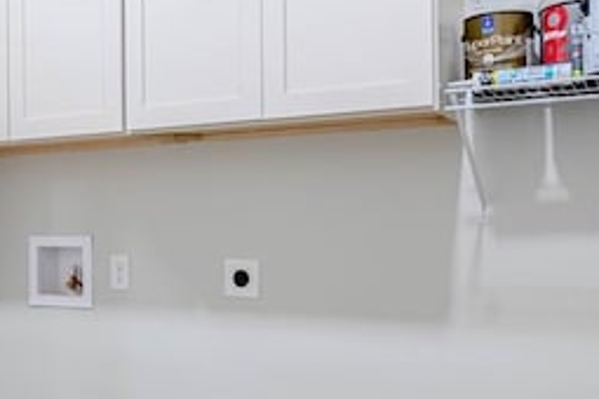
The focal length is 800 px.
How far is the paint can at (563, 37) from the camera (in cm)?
175.6
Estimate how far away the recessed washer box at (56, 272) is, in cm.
280.3
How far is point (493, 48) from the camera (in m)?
1.828
